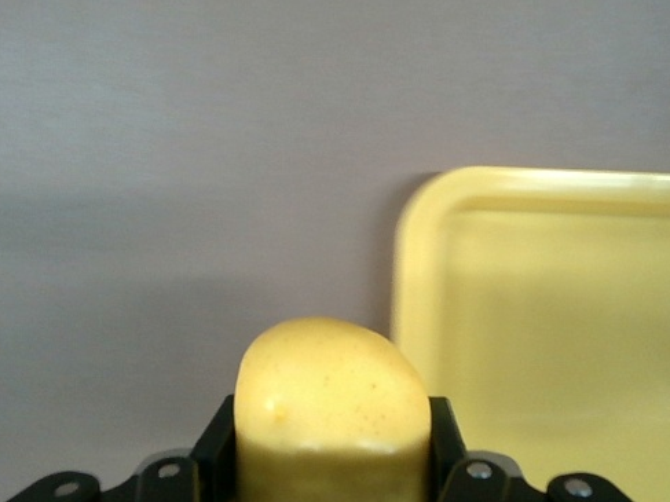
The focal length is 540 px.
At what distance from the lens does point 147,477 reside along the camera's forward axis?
0.381 ft

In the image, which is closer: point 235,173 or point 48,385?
point 235,173

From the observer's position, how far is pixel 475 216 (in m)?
0.28

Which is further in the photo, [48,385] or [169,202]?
[48,385]

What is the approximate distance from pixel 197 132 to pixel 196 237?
0.184 ft

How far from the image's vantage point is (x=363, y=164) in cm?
28.2

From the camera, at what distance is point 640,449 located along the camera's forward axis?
0.971 ft

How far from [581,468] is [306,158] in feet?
0.78

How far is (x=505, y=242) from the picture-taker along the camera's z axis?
0.28 meters

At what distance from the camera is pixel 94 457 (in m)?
0.32

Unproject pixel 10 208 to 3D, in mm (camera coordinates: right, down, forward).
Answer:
(-177, -24, 303)

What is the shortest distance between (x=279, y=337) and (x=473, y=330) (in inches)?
6.77

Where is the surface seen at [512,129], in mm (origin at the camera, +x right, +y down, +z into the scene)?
(93, -63, 272)

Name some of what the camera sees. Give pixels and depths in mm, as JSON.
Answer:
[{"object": "small oblong pale yellow potato", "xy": [329, 439], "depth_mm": 129}]

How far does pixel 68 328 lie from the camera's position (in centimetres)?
31.2

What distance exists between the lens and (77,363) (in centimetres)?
31.5

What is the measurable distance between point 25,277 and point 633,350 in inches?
13.52

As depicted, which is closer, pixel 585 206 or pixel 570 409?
pixel 585 206
